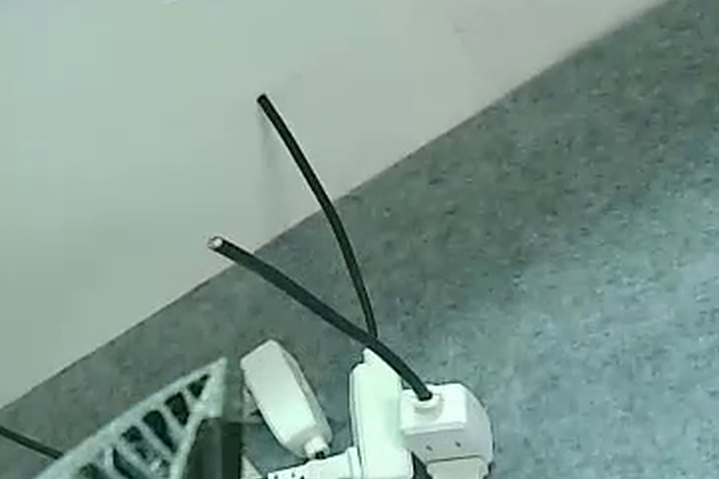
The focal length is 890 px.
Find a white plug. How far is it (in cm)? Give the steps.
Location: (275, 380)
Edges: (263, 415), (310, 389)
Size in the image = sqrt((310 - 263)**2 + (415 - 389)**2) = 54 px
True size ~ 2.4 cm
Distance from the camera = focal length * true size / size in the image = 890 * 2.4 / 54 = 39.6 cm
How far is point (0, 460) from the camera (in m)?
0.487
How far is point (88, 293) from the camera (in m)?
0.462
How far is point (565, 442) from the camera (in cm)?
37.6
